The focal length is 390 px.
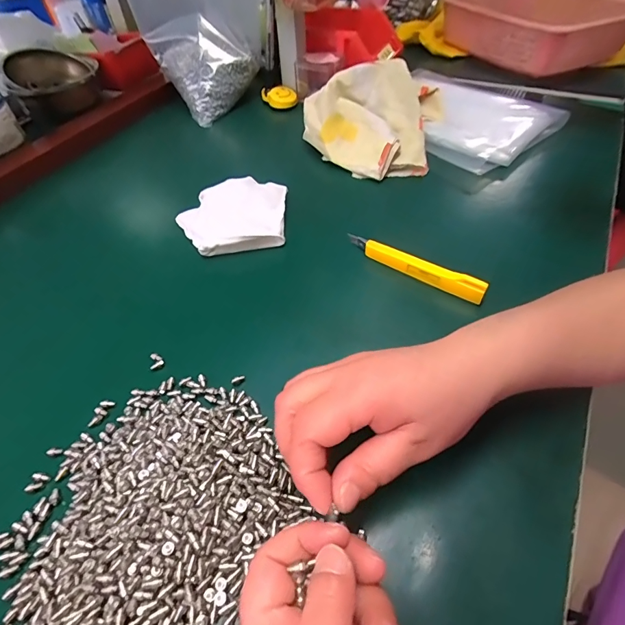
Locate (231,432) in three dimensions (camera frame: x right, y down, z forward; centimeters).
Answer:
(-5.4, 8.0, 26.0)

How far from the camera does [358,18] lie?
0.64m

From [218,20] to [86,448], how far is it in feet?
1.86

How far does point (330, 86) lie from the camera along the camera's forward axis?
1.601 feet

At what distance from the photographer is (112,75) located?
0.59 meters

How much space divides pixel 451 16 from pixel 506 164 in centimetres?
42.6

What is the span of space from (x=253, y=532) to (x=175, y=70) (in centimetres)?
62.3

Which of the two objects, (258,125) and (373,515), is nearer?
(373,515)

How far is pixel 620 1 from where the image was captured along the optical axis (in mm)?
605

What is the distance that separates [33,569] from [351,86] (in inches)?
21.91

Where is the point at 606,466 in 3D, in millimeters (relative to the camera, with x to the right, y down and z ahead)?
(375, 196, 500)

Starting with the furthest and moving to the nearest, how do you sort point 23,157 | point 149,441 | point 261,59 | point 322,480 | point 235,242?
1. point 261,59
2. point 23,157
3. point 235,242
4. point 149,441
5. point 322,480

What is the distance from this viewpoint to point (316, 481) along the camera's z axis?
19.4 cm

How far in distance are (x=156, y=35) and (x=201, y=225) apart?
36.9cm

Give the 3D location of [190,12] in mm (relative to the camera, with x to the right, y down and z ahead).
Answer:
(-168, -412, 539)

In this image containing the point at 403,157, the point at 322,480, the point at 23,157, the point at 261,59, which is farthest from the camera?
the point at 261,59

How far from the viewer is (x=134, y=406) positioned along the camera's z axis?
0.28m

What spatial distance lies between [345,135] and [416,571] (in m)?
0.44

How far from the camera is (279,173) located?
559mm

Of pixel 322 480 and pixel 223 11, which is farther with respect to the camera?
pixel 223 11

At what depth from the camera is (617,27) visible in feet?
1.82

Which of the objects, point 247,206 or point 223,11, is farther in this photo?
point 223,11

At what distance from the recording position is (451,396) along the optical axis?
209 mm
